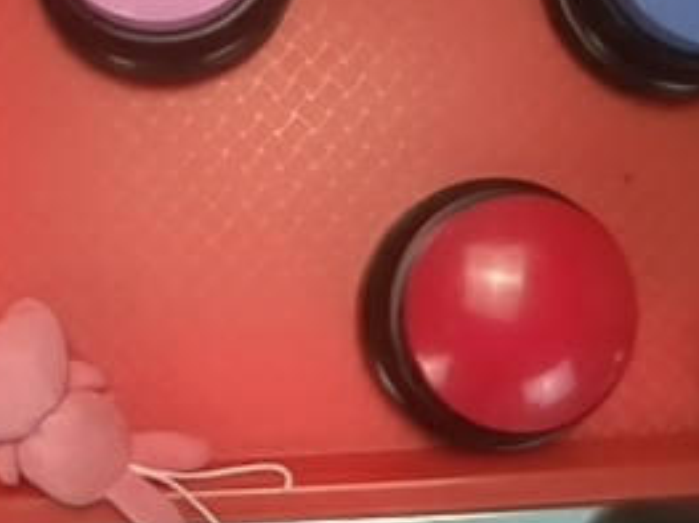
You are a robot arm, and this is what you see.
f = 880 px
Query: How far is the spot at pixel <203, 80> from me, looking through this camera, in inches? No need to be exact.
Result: Roughly 12 in.
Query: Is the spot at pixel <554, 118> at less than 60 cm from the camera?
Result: Yes.
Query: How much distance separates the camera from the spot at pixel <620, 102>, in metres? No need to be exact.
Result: 0.31 m, roughly.
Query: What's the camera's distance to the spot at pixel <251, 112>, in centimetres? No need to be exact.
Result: That's 29 cm.
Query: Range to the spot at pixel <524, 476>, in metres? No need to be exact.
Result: Around 0.29 m.
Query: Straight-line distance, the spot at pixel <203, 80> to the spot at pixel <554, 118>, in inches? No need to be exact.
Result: I get 5 in.
